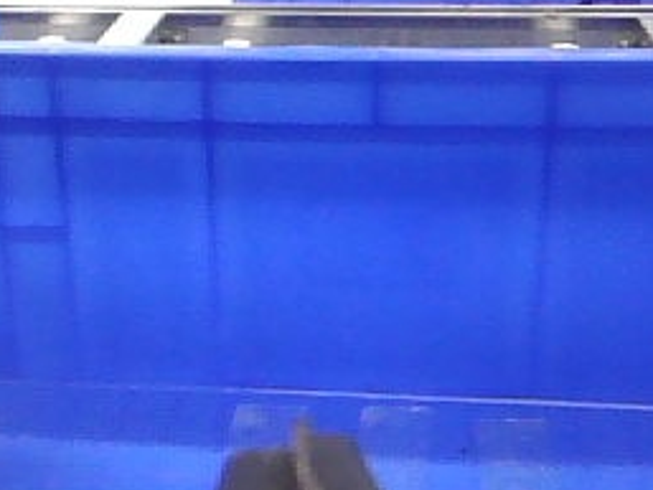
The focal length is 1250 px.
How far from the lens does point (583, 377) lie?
54.6cm

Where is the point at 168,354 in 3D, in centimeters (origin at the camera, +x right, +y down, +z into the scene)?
(-7.0, 4.8, 55.5)

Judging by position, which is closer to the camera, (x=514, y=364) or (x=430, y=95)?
(x=430, y=95)

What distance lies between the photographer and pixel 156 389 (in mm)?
560

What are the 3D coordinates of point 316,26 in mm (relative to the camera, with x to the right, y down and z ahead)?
(-10, -206, 1173)

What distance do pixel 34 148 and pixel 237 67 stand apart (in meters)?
0.095

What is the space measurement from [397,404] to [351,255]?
0.235ft

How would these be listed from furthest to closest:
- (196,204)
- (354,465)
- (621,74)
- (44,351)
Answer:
(44,351), (196,204), (621,74), (354,465)

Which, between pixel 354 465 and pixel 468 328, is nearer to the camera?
pixel 354 465

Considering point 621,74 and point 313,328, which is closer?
point 621,74

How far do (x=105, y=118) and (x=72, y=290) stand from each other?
0.082 metres

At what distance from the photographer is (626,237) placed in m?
0.519

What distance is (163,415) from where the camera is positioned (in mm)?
544

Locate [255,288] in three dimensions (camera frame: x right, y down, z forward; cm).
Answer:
(-3.1, 1.9, 53.9)

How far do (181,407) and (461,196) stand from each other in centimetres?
15.4

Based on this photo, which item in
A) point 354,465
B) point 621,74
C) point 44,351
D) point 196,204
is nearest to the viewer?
point 354,465

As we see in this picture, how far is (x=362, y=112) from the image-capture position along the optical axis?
1.654 ft

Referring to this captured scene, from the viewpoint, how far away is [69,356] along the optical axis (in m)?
0.559

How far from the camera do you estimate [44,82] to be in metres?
0.510

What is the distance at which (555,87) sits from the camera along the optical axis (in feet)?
1.628

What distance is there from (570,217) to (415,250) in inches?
2.54

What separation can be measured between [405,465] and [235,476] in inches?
16.34

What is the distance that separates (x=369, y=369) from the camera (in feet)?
1.809
